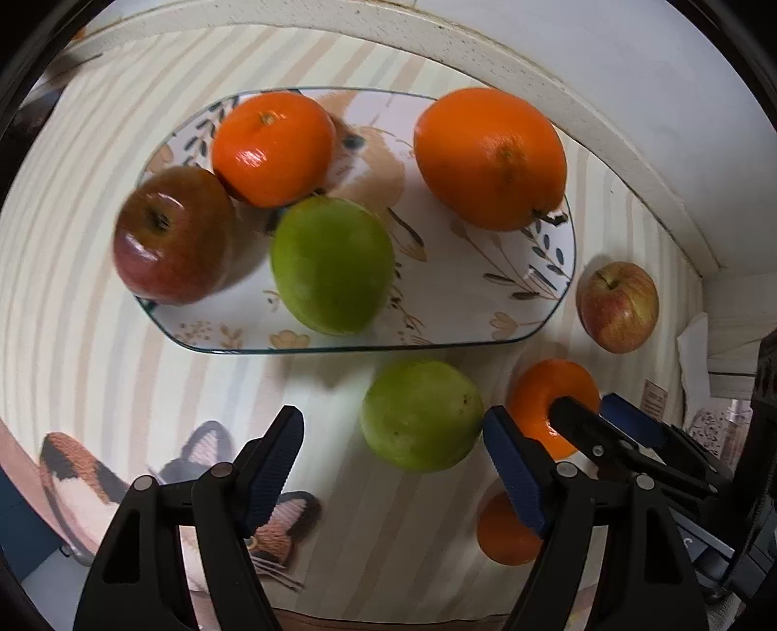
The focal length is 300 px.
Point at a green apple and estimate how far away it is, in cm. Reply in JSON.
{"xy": [422, 410], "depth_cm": 11.0}
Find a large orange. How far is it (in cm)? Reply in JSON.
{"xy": [489, 156], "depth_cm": 10.7}
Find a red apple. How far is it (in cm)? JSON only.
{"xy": [174, 235], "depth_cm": 8.6}
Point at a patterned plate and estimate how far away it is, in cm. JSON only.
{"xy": [465, 283], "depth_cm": 16.9}
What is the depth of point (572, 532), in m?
0.047
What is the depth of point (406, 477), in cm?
16.6
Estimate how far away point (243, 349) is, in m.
0.123
